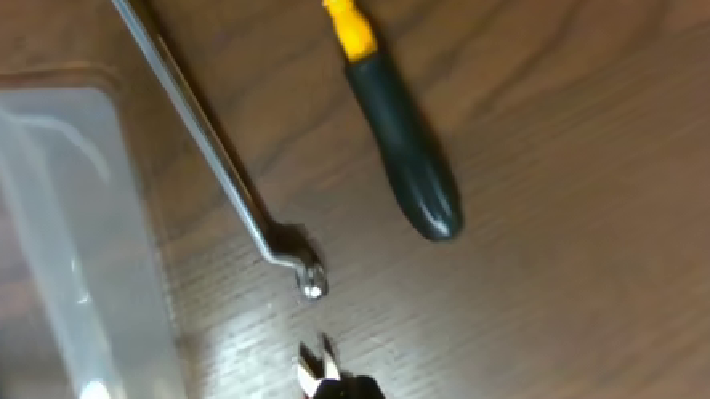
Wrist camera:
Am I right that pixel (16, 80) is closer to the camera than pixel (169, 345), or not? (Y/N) Y
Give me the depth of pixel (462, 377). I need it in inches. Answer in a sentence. I'd say 9.6 in.
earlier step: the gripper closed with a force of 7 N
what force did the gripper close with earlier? 7 N
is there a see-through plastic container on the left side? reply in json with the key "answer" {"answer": "yes"}
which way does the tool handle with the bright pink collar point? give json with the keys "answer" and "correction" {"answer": null, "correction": "the collar on the handle is yellow, not pink"}
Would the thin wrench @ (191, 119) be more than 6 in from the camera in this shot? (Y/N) Y
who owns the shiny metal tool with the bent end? can't tell who owns it from a photo.
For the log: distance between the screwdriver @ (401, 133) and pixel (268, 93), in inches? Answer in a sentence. The distance is about 2.0 in.
